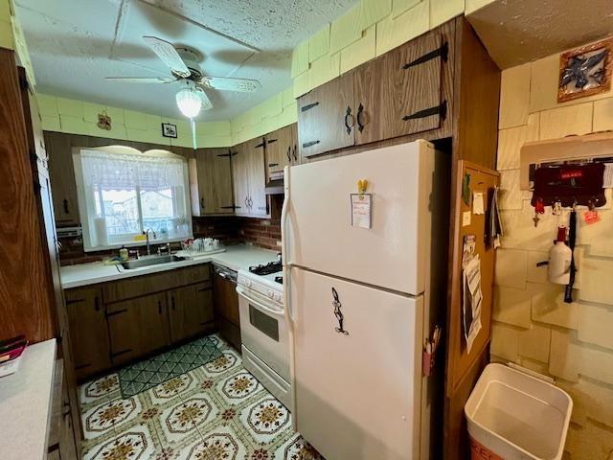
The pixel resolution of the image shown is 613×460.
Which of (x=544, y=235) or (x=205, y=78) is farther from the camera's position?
(x=205, y=78)

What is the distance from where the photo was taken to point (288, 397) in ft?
6.07

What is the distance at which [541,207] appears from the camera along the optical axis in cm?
124

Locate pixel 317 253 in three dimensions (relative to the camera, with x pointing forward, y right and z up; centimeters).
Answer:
(132, 6, -12)

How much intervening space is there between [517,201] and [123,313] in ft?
9.86

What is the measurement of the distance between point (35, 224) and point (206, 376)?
176 centimetres

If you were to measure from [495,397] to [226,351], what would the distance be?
7.28 ft

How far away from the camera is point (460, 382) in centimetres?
118

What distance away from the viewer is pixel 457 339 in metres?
1.10

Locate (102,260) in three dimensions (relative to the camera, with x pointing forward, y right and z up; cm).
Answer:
(274, -213, -31)

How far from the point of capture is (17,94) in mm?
1042

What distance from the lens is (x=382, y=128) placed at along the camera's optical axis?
46.6 inches

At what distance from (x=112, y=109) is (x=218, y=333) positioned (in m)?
2.55

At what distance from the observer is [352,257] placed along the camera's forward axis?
1.15m

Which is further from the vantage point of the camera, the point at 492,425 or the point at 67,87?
the point at 67,87

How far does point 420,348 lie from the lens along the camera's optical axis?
3.33ft

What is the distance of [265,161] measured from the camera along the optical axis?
101 inches

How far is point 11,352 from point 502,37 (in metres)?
2.32

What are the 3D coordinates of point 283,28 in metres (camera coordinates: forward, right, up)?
(1.43, -0.13, 1.10)

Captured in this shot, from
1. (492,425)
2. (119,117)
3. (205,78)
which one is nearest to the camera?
(492,425)

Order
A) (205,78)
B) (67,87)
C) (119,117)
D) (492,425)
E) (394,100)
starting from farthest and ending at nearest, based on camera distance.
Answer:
(119,117), (67,87), (205,78), (492,425), (394,100)

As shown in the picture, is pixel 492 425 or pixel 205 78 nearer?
pixel 492 425

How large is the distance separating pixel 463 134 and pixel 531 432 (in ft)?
4.78
